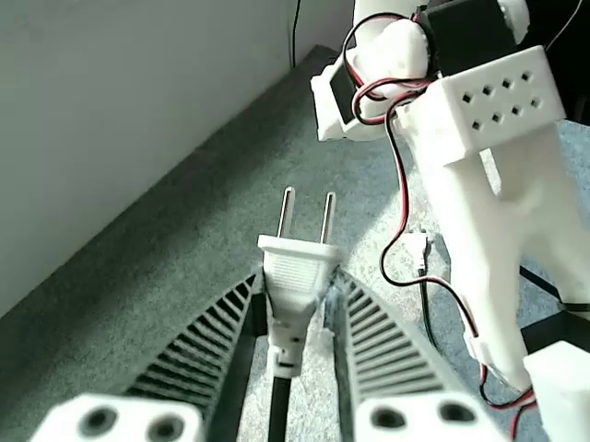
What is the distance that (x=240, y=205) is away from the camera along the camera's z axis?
0.505m

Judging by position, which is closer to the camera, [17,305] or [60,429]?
[60,429]

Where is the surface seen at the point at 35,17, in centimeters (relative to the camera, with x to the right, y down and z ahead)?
(-22.3, -17.5, 35.6)

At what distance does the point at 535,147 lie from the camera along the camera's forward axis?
0.193m

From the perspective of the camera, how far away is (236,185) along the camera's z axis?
0.527m

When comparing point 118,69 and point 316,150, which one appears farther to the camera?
point 316,150

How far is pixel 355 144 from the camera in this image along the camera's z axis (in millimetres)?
546

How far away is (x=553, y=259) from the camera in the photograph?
8.03 inches

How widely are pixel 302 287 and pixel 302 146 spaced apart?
1.456ft

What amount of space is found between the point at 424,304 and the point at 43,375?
372 mm

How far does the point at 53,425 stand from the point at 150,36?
0.468 m

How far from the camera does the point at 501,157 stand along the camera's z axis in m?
0.194

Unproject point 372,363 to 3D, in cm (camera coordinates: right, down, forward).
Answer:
(1.7, 3.1, 9.0)

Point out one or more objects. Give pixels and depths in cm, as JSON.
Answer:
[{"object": "pale wall", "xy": [112, 121], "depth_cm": 46.3}, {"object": "white two-prong plug", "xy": [295, 271], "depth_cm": 12.9}]

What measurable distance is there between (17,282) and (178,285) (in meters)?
0.175

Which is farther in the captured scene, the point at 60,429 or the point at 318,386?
the point at 318,386

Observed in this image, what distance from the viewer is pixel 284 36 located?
0.630 metres

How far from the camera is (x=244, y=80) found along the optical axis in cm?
60.1
